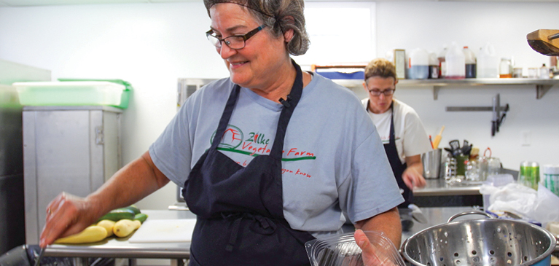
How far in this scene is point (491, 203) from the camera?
1.93m

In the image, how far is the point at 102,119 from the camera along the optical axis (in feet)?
10.0

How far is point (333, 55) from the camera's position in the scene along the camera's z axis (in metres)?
3.61

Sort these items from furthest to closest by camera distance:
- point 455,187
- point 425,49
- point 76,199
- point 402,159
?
point 425,49
point 455,187
point 402,159
point 76,199

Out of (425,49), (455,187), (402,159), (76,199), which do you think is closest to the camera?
(76,199)

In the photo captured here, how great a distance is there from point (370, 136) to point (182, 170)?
1.88 ft

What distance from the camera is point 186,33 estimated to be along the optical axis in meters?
3.58

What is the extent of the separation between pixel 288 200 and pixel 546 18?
393 centimetres

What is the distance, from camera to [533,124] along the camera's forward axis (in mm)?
3604

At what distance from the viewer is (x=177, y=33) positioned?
3.58 metres

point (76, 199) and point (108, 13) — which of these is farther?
point (108, 13)

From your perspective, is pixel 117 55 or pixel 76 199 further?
pixel 117 55

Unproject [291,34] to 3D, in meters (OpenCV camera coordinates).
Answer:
(0.03, -0.28, 1.04)

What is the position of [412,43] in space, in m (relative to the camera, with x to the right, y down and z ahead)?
(1.29, -0.87, 3.54)

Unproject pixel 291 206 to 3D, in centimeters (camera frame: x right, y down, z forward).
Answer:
(3, 19, 93)

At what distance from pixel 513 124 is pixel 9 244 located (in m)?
4.78

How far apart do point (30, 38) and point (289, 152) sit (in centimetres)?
375

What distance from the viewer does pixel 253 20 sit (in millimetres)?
947

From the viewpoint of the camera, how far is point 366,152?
0.96m

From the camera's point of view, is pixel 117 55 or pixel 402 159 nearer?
pixel 402 159

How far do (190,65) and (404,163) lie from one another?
2.23 meters

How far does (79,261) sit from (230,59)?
4.10ft

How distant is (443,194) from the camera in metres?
2.90
